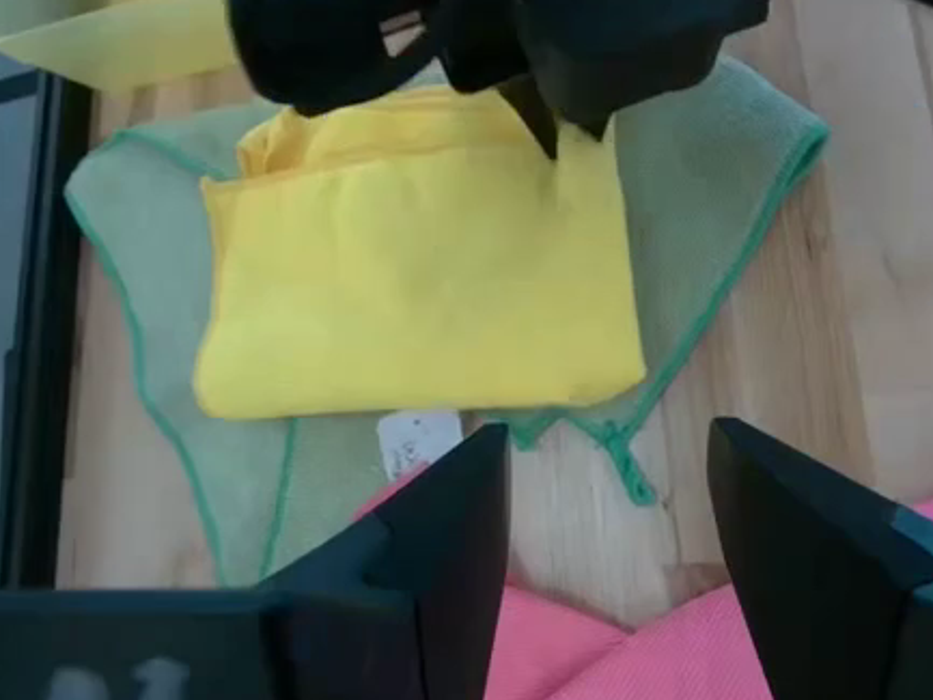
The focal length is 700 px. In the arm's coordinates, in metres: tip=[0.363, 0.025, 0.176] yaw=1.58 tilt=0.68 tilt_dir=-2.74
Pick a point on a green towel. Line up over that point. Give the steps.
Green towel: at (718, 143)
Going straight down, the gripper lands at: (704, 495)
Gap right in the image ≈ 0.017 m
Gap up in the image ≈ 0.142 m
Image right, in the arm's axes = (cos(yaw), sin(yaw)) = (cos(1.58), sin(1.58)) = (-0.009, 1.000)
Image up, in the arm's axes = (-sin(yaw), cos(yaw)) = (-1.000, -0.009)
Move = gap right * image right + gap up * image up = 0.017 * (-0.009, 1.000) + 0.142 * (-1.000, -0.009) = (-0.142, 0.016) m
Target = tip + move = (0.363, 0.025) + (-0.142, 0.016) = (0.221, 0.041) m
Length of the move = sqrt((-0.142)^2 + 0.016^2) = 0.143 m
Lined up before the move (within 0.02 m)? 0.143 >= 0.02, so no
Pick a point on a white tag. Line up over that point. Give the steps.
White tag: at (416, 434)
Going straight down, the gripper lands at: (704, 495)
Gap right in the image ≈ -0.119 m
Gap up in the image ≈ 0.027 m
Image right, in the arm's axes = (cos(yaw), sin(yaw)) = (cos(1.58), sin(1.58)) = (-0.009, 1.000)
Image up, in the arm's axes = (-sin(yaw), cos(yaw)) = (-1.000, -0.009)
Move = gap right * image right + gap up * image up = -0.119 * (-0.009, 1.000) + 0.027 * (-1.000, -0.009) = (-0.026, -0.119) m
Target = tip + move = (0.363, 0.025) + (-0.026, -0.119) = (0.337, -0.094) m
Length of the move = sqrt((-0.026)^2 + (-0.119)^2) = 0.122 m
Lined up before the move (within 0.02 m)? 0.122 >= 0.02, so no
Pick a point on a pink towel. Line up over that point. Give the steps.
Pink towel: at (569, 666)
Going straight down, the gripper lands at: (704, 495)
Gap right in the image ≈ -0.056 m
Gap up in the image ≈ -0.065 m
Image right, in the arm's axes = (cos(yaw), sin(yaw)) = (cos(1.58), sin(1.58)) = (-0.009, 1.000)
Image up, in the arm's axes = (-sin(yaw), cos(yaw)) = (-1.000, -0.009)
Move = gap right * image right + gap up * image up = -0.056 * (-0.009, 1.000) + (-0.065) * (-1.000, -0.009) = (0.066, -0.055) m
Target = tip + move = (0.363, 0.025) + (0.066, -0.055) = (0.429, -0.030) m
Length of the move = sqrt(0.066^2 + (-0.055)^2) = 0.086 m
Lined up before the move (within 0.02 m)? 0.086 >= 0.02, so no
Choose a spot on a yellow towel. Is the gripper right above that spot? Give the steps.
Yellow towel: at (421, 250)
Going straight down, the gripper lands at: (704, 495)
Gap right in the image ≈ -0.107 m
Gap up in the image ≈ 0.101 m
Image right, in the arm's axes = (cos(yaw), sin(yaw)) = (cos(1.58), sin(1.58)) = (-0.009, 1.000)
Image up, in the arm's axes = (-sin(yaw), cos(yaw)) = (-1.000, -0.009)
Move = gap right * image right + gap up * image up = -0.107 * (-0.009, 1.000) + 0.101 * (-1.000, -0.009) = (-0.100, -0.108) m
Target = tip + move = (0.363, 0.025) + (-0.100, -0.108) = (0.263, -0.083) m
Length of the move = sqrt((-0.100)^2 + (-0.108)^2) = 0.147 m
Lined up (within 0.02 m)? 0.147 >= 0.02, so no
